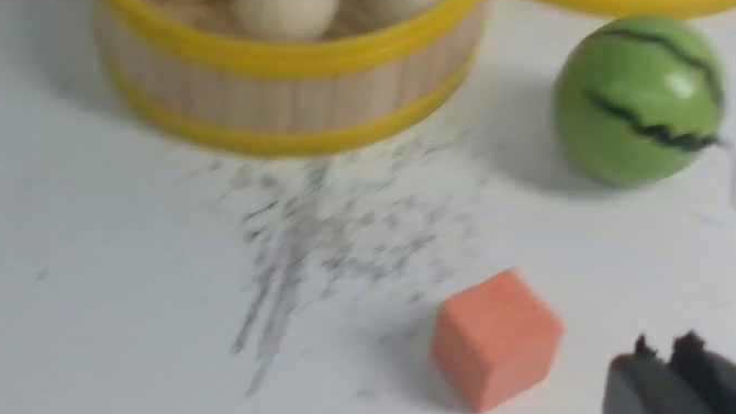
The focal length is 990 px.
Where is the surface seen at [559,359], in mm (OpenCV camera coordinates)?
(80, 64, 433)

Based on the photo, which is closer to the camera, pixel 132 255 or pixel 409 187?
pixel 132 255

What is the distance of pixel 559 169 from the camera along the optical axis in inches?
19.97

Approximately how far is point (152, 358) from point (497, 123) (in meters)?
0.22

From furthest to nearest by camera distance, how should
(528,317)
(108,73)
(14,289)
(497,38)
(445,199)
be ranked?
(497,38) → (108,73) → (445,199) → (14,289) → (528,317)

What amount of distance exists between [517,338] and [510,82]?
0.640 feet

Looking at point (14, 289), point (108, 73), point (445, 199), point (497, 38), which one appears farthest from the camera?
point (497, 38)

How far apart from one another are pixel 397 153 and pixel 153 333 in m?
0.16

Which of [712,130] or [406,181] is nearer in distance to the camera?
[712,130]

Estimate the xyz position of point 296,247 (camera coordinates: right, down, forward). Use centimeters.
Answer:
(-3.4, 1.9, 46.8)

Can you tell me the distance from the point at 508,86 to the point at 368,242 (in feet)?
0.44

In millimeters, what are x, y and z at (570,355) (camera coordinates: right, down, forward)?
(85, 63, 434)

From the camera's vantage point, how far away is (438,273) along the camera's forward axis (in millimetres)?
461

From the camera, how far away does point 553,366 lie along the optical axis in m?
0.43

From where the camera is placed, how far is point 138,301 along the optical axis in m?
0.44

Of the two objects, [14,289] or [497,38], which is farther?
[497,38]

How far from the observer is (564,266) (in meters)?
0.47

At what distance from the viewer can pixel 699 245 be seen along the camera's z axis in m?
0.48

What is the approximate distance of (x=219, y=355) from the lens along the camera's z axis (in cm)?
42.6

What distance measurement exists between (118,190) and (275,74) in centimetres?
10.0

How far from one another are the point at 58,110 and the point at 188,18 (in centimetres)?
8.6

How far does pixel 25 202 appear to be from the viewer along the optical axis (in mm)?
482

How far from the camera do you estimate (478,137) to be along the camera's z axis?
0.52m
